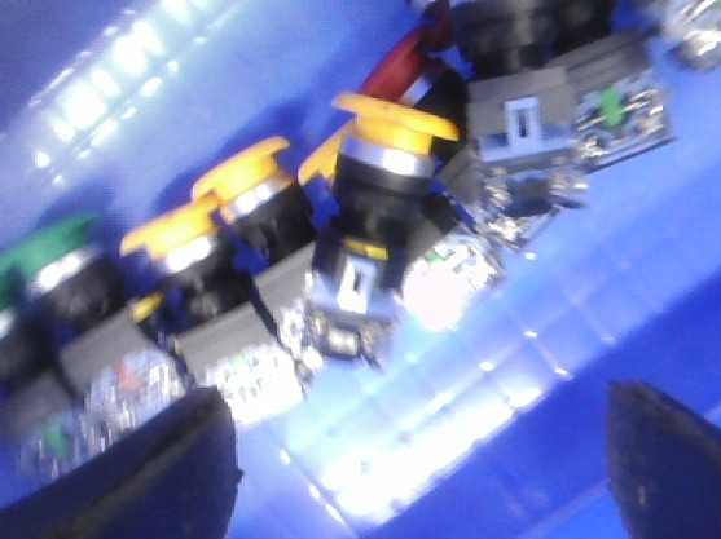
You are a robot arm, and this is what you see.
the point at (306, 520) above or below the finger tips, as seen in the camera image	below
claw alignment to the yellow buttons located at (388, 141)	0.6 centimetres left; 4.6 centimetres up
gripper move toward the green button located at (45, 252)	12.3 centimetres left; 0.5 centimetres up; 11.2 centimetres forward
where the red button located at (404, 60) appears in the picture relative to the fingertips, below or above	above
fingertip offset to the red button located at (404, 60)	0.1 centimetres left; 6.7 centimetres up; 11.5 centimetres forward
